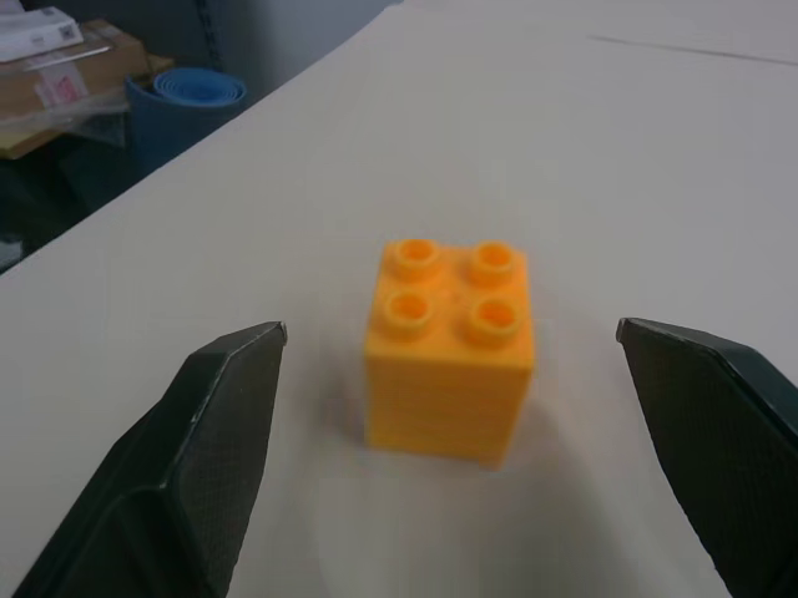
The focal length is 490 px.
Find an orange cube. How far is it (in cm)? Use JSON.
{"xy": [451, 356], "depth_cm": 8.8}
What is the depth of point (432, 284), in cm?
10.1
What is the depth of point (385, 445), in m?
0.11
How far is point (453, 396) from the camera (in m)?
0.09
